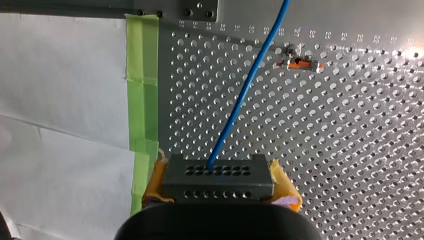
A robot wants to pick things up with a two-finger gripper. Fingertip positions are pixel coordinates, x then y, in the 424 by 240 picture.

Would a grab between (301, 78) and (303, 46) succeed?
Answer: Yes

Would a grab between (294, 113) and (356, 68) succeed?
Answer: No

